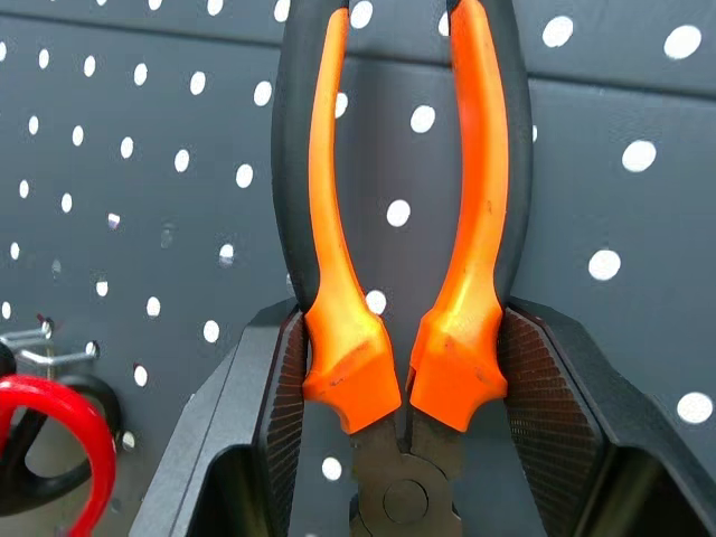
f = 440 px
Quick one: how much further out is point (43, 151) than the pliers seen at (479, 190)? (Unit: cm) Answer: 7.6
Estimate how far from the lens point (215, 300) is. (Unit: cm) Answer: 13.5
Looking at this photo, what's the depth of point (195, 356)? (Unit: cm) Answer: 13.8
